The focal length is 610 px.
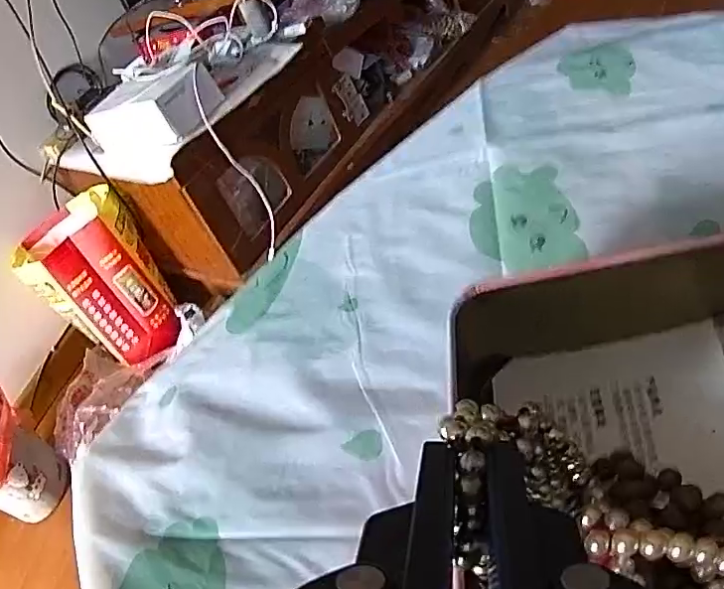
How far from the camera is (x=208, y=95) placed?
96.1 cm

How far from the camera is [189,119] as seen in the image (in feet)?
3.097

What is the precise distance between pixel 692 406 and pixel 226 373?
0.179m

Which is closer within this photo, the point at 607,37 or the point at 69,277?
the point at 607,37

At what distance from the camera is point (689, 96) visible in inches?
10.56

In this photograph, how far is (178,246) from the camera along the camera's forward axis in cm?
118.8

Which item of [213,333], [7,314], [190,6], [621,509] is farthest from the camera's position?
[7,314]

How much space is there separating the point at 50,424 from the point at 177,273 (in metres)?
0.454

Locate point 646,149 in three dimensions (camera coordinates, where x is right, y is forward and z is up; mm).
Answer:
(129, 255, 68)

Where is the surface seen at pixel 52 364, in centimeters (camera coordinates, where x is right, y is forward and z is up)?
(-73.1, 129.5, -15.6)

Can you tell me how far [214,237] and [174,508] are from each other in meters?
0.914

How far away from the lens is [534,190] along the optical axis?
0.261 meters

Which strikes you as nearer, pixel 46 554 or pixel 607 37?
pixel 607 37

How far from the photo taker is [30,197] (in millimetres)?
1202

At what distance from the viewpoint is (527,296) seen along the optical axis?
0.594 feet

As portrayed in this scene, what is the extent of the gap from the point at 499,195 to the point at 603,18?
175.6 cm

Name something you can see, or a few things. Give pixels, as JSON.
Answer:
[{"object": "silver bead chain", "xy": [506, 423]}]

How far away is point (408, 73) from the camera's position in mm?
1473
